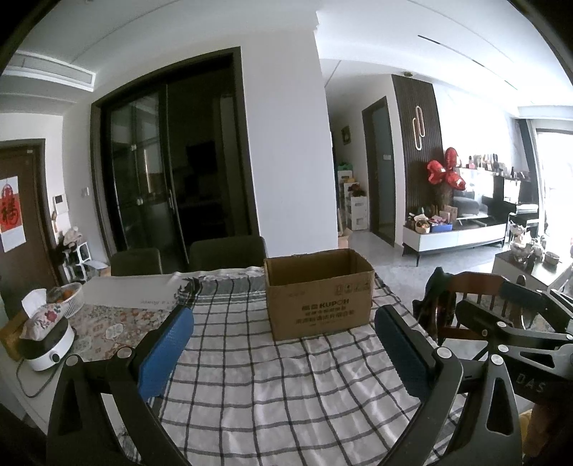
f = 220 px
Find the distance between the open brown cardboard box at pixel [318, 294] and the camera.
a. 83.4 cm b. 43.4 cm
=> b
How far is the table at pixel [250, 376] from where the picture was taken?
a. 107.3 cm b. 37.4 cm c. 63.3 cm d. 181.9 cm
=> b
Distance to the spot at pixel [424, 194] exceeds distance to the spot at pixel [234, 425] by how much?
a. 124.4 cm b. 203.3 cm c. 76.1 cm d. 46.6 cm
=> b
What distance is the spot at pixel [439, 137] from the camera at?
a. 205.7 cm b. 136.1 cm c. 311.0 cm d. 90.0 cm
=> a
